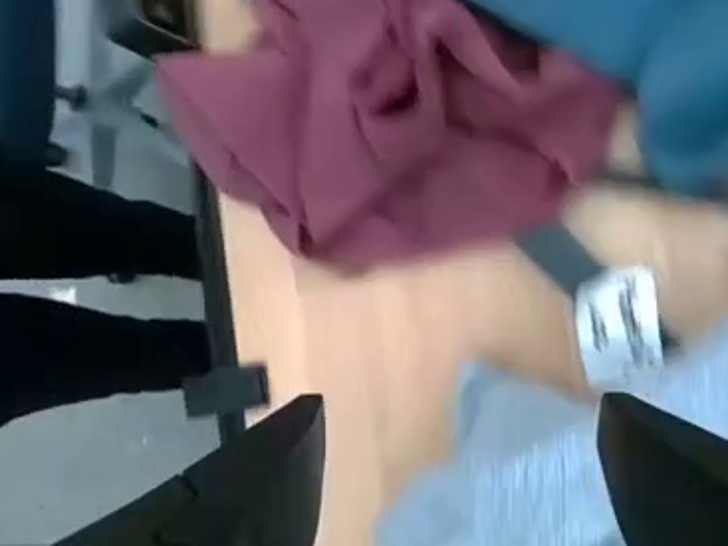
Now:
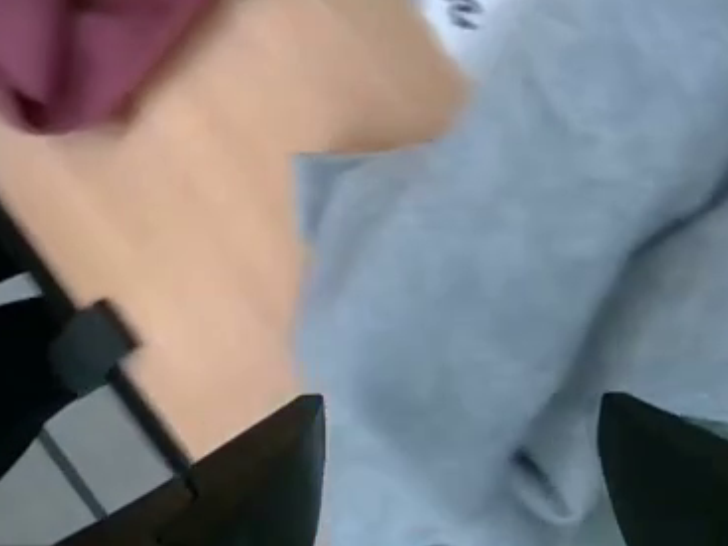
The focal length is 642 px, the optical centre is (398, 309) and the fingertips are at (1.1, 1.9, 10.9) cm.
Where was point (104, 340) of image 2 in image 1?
[241, 387]
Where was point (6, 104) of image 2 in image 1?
[293, 231]
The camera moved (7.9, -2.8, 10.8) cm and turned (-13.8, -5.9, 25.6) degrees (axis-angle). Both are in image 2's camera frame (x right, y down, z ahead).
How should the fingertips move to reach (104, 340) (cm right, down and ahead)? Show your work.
Same point in image 1: (241, 387)
Lens distortion: small
Corrected for the turn = (241, 387) rotated by (13.8, 5.9, -25.6) degrees = (323, 281)
Disparity in x = 323 - 104 = 219 px
Pixels from centre = 323 - 398 = -75 px
Depth = (focal length × move right - pixels from centre × move ahead) / disparity = (642 × 7.9 - (-75) × 10.8) / 219 = (5071.8 - (-810)) / 219 = 5881.8 / 219 = 26.9 cm
Right of the camera = (x - centre x) × depth / focal length = (104 - 398) × 26.9 / 642 = -12.3 cm
Down from the camera = (y - centre y) × depth / focal length = (340 - 309) × 26.9 / 642 = 1.3 cm
From the fingertips = (right, down, depth) - fingertips = (-12.3, 1.3, 26.9) - (1.1, 1.9, 10.9) = (-13.4, -0.6, 16.0) cm
Between the fingers? no
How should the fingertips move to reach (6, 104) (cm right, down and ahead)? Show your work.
Same point in image 1: (293, 231)
Lens distortion: small
Corrected for the turn = (293, 231) rotated by (13.8, 5.9, -25.6) degrees = (295, 116)
Disparity in x = 295 - 6 = 289 px
Pixels from centre = 295 - 398 = -103 px
Depth = (focal length × move right - pixels from centre × move ahead) / disparity = (642 × 7.9 - (-103) × 10.8) / 289 = (5071.8 - (-1112.4)) / 289 = 6184.2 / 289 = 21.4 cm
Right of the camera = (x - centre x) × depth / focal length = (6 - 398) × 21.4 / 642 = -13.1 cm
Down from the camera = (y - centre y) × depth / focal length = (104 - 309) × 21.4 / 642 = -6.8 cm
From the fingertips = (right, down, depth) - fingertips = (-13.1, -6.8, 21.4) - (1.1, 1.9, 10.9) = (-14.2, -8.7, 10.5) cm
Between the fingers? no
